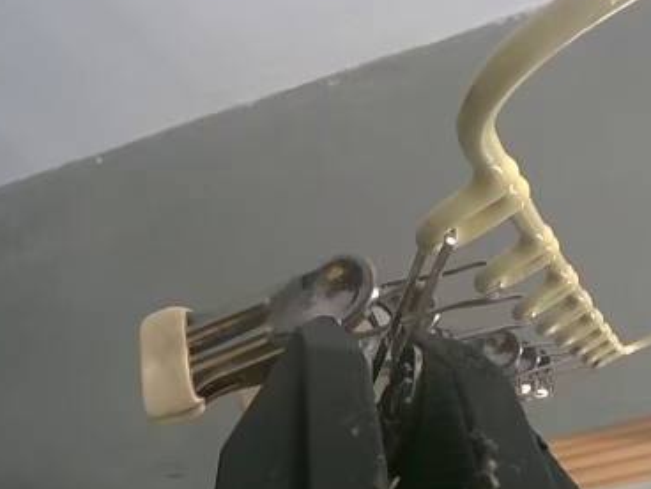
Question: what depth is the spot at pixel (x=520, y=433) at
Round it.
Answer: It's about 0.07 m away.

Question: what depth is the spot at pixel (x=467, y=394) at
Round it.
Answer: It's about 0.07 m away.

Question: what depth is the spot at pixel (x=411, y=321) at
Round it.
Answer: It's about 0.10 m away.

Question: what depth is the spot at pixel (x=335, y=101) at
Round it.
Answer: It's about 0.96 m away.

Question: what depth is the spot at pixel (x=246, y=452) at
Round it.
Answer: It's about 0.07 m away.

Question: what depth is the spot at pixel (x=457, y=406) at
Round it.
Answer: It's about 0.07 m away.

